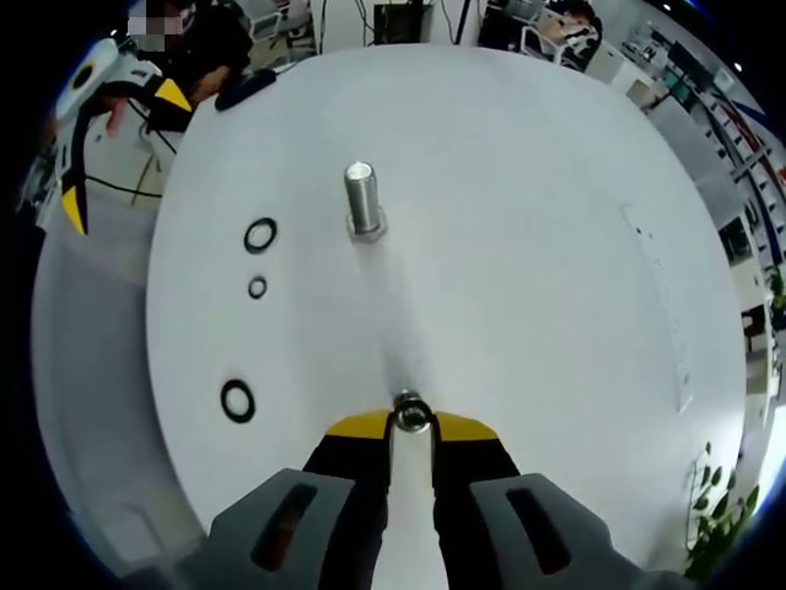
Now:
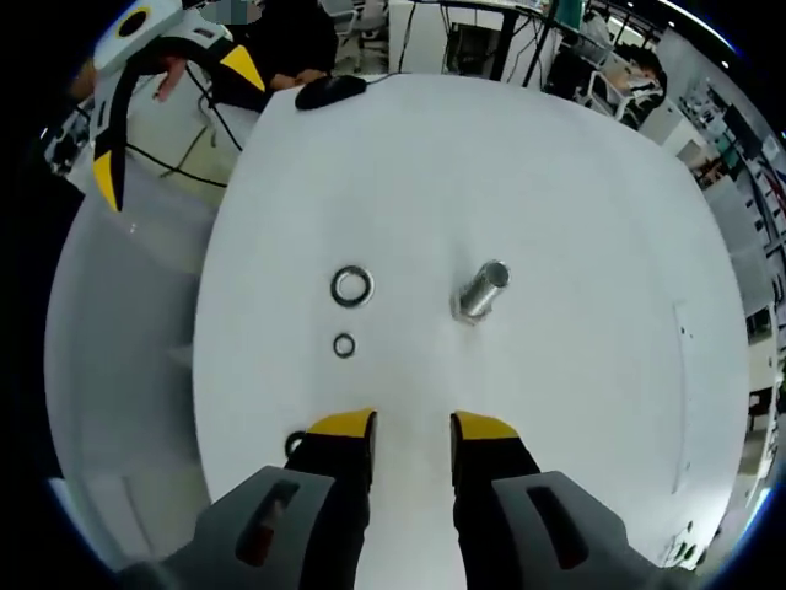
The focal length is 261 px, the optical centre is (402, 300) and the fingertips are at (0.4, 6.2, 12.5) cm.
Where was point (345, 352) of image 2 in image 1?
[258, 293]
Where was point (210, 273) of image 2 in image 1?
[154, 272]
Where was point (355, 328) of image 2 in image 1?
[266, 270]
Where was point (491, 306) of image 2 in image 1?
[387, 223]
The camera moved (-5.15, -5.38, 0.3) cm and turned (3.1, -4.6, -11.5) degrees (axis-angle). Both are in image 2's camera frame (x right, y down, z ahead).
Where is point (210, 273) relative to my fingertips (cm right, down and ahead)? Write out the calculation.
Same point in image 1: (154, 272)
Lens distortion: too large to triangulate
Depth ≈ 20.6 cm
Right of the camera ≈ -18.9 cm
Down from the camera ≈ -2.7 cm
From the fingertips = (right, down, depth) - fingertips = (-18.9, -2.7, 20.6) - (0.4, 6.2, 12.5) = (-19.3, -8.9, 8.1) cm
Between the fingers? no
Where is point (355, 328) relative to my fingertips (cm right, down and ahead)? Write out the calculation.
Same point in image 1: (266, 270)
Lens distortion: too large to triangulate
Depth ≈ 19.4 cm
Right of the camera = (x - centre x) × depth / focal length = (355 - 402) × 19.4 / 261 = -3.5 cm
Down from the camera = (y - centre y) × depth / focal length = (328 - 300) × 19.4 / 261 = 2.1 cm
From the fingertips = (right, down, depth) - fingertips = (-3.5, 2.1, 19.4) - (0.4, 6.2, 12.5) = (-3.9, -4.1, 6.9) cm
Between the fingers? no
